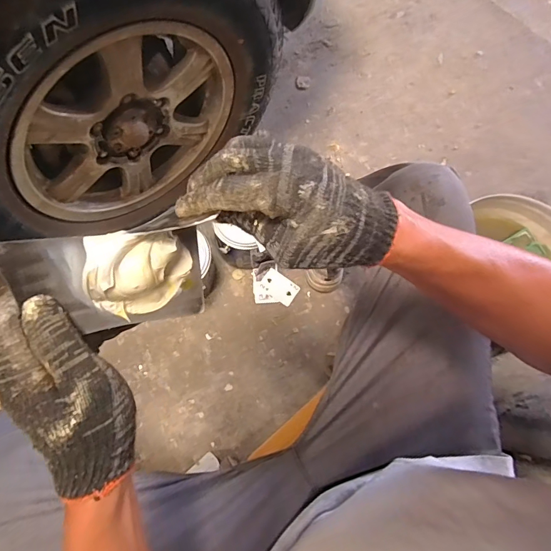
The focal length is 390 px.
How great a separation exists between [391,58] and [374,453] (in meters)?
1.15

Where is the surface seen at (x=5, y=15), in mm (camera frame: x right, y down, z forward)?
(-279, -267, 338)

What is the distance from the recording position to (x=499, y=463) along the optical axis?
0.45 m

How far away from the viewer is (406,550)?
0.34 meters

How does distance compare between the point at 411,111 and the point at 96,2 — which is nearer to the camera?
the point at 96,2

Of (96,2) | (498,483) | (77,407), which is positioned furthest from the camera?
(96,2)

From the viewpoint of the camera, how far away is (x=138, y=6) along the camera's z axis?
1.435 feet

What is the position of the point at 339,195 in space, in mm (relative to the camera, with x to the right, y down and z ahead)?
(41, -55, 258)

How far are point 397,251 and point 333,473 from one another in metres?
0.28

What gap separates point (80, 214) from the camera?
28.19 inches

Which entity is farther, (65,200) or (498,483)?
(65,200)

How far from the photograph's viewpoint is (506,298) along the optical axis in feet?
1.02

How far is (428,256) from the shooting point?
0.29m

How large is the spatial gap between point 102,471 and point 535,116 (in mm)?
1353

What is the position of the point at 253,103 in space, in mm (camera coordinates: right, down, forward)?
(-48, -368, 781)

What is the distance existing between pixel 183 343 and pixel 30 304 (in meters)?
0.69

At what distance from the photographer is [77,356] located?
23.4 centimetres

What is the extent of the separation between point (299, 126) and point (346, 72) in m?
0.25

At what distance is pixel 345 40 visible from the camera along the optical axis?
3.835 feet

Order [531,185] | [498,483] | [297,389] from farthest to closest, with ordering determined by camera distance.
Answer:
[531,185] → [297,389] → [498,483]

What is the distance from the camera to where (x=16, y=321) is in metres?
0.23

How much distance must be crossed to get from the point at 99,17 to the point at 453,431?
621mm
